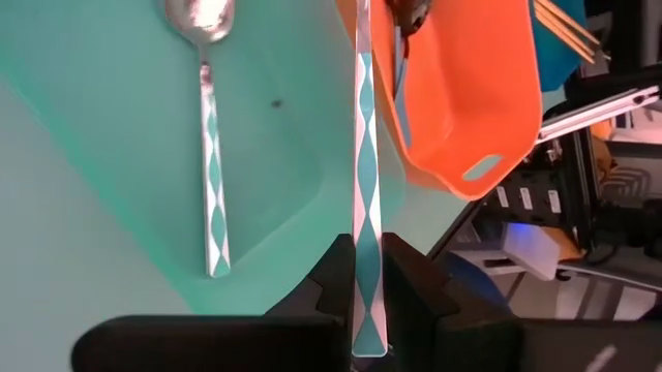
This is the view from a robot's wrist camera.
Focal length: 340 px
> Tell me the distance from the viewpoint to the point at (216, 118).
about 7.8 in
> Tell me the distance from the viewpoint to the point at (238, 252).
about 8.4 in
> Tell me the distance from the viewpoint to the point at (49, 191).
about 6.2 in
